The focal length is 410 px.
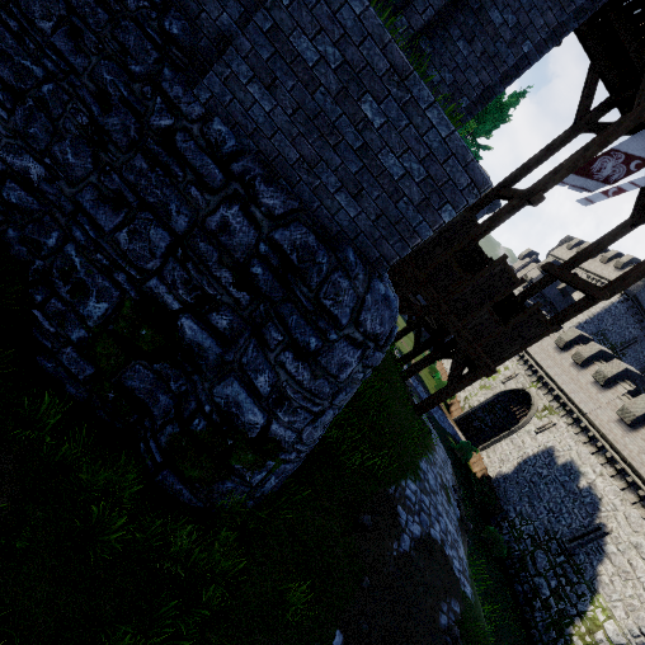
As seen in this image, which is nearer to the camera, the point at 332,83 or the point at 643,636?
the point at 332,83

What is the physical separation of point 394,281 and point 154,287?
1120 cm

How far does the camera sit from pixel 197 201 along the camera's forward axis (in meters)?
5.59

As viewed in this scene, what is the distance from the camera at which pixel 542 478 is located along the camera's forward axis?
82.9ft

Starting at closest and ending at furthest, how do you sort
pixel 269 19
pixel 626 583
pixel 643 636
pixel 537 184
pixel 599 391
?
pixel 269 19 → pixel 537 184 → pixel 643 636 → pixel 626 583 → pixel 599 391

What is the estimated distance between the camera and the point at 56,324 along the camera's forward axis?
234 inches

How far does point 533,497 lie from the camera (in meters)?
24.6

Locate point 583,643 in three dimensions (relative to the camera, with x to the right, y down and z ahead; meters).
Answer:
(11.44, 14.12, 17.34)

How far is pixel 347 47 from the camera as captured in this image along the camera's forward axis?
5.12 m

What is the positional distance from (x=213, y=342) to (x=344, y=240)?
7.94ft

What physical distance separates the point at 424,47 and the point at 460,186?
5355 millimetres

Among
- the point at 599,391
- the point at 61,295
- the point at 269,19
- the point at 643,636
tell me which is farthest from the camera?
the point at 599,391

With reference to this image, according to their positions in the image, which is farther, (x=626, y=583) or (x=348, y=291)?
(x=626, y=583)

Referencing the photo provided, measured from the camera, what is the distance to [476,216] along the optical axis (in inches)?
2131

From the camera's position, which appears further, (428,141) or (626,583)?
(626,583)

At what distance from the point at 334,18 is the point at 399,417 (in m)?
9.38

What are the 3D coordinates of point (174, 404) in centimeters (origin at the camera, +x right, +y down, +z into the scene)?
(-229, 127, 615)

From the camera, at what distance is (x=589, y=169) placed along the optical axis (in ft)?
44.7

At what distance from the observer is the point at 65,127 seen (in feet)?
17.8

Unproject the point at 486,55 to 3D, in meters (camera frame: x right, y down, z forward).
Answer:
(3.46, -5.62, 8.98)

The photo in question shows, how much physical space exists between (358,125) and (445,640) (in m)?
9.41

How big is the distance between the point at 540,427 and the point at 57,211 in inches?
1218

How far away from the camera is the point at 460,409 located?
3625 centimetres
